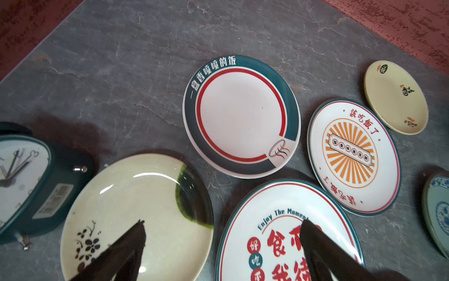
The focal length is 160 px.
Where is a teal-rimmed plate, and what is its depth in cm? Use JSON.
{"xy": [240, 109], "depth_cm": 25.0}
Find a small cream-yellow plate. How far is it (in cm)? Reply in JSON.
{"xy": [395, 96], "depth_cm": 33.7}
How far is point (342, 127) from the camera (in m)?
0.283
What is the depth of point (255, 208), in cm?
21.1
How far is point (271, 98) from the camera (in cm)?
26.4
